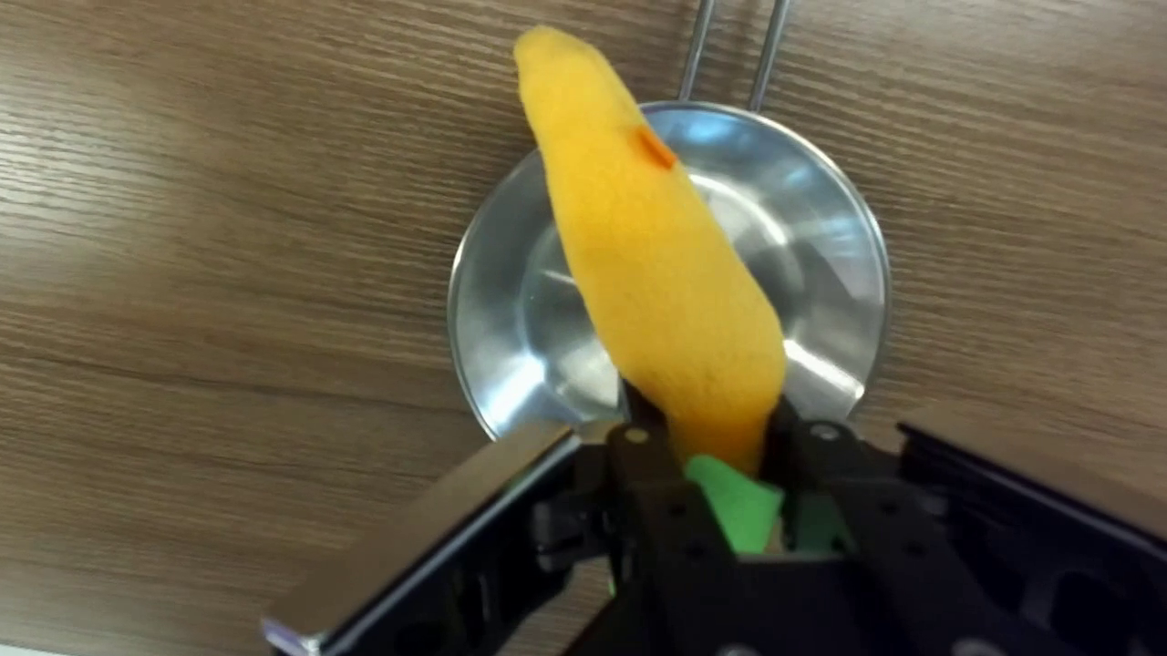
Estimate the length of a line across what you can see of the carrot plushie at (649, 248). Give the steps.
Physical size ≈ 3.5 cm
Opposite edges: (580, 293), (709, 210)
Size in the image = √((709 − 580)² + (293 − 210)²) = 153 px
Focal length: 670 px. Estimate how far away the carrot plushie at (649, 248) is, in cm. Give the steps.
Depth = focal length × physical size / size in the image = 670 × 3.5 / 153 = 15.3 cm
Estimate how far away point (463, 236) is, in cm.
22.4
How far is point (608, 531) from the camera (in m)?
0.12
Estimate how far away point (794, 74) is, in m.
0.21
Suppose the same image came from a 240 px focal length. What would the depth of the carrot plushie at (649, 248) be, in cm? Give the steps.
Depth = focal length × physical size / size in the image = 240 × 3.5 / 153 = 5.5 cm
